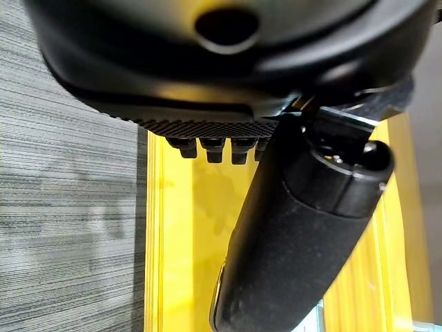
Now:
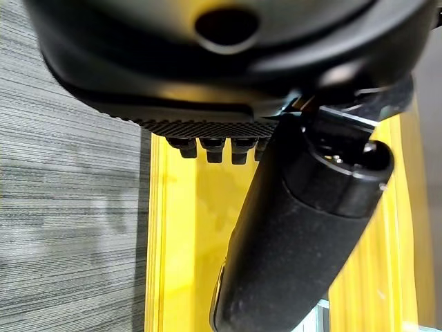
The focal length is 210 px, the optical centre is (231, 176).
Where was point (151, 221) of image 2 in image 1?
[149, 226]
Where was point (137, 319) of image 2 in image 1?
[136, 324]
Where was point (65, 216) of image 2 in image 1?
[63, 223]
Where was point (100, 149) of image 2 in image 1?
[97, 156]
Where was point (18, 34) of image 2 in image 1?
[15, 44]
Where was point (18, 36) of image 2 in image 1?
[14, 46]
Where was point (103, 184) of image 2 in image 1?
[101, 190]
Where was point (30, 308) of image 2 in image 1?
[28, 316]
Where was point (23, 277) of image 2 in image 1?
[21, 285]
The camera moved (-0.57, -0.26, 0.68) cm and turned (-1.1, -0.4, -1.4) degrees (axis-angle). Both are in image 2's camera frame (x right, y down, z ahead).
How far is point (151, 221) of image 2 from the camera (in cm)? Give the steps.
Same point in image 1: (149, 226)
Lens distortion: small
Corrected for the turn = (149, 226) rotated by (1.1, 0.4, 1.4) degrees = (150, 220)
Parallax in x = 150 - 151 = -1 px, too small to triangulate
Depth by eye ≈ 47.4 cm
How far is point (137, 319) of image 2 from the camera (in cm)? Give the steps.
Same point in image 1: (136, 324)
Lens distortion: small
Corrected for the turn = (136, 324) rotated by (1.1, 0.4, 1.4) degrees = (136, 315)
Parallax in y = 315 - 319 = -4 px, too small to triangulate
Depth by eye ≈ 57.7 cm
